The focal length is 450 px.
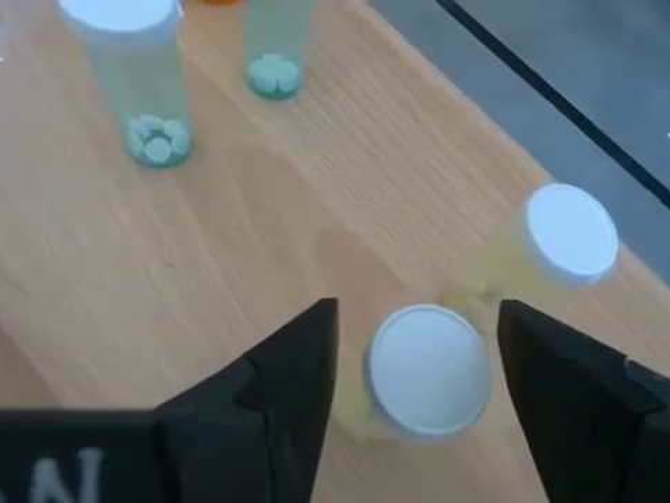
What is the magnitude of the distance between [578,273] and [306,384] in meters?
0.071

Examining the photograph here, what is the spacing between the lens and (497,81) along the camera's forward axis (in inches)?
62.95

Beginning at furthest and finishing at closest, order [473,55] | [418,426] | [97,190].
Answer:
1. [473,55]
2. [97,190]
3. [418,426]

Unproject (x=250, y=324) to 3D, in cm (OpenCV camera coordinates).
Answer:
(-2.7, 2.4, 14.8)

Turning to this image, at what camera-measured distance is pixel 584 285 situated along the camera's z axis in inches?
4.21

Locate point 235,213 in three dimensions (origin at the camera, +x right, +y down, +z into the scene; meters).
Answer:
(-0.035, -0.014, 0.164)

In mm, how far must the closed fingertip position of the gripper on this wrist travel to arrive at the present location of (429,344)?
19

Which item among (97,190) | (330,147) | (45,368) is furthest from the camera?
(330,147)

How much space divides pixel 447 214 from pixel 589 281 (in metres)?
0.077

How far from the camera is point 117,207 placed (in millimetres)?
159

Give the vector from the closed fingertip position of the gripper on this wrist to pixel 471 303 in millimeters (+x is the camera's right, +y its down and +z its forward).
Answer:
(27, 1, 46)

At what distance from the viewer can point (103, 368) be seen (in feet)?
0.452

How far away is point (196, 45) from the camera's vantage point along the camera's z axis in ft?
0.634

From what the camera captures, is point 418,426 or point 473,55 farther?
point 473,55

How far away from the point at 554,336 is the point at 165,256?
0.400ft

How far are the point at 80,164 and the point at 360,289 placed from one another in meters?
0.107

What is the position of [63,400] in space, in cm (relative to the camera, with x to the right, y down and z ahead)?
(-7.6, 4.2, 13.3)

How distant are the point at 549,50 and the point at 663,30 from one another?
75.5 cm

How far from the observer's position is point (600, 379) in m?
0.065

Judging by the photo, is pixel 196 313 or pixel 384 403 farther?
pixel 196 313

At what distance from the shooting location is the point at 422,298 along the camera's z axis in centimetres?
16.1

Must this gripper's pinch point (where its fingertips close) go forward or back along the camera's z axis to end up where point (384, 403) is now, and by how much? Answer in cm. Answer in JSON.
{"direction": "back", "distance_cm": 2.4}

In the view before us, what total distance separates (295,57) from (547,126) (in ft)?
5.352

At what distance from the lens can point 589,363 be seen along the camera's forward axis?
70mm

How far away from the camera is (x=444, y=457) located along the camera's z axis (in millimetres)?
139

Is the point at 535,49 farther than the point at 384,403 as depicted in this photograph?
Yes

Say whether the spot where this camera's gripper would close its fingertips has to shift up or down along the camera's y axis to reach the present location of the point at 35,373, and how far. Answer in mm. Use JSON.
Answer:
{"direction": "down", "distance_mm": 18}
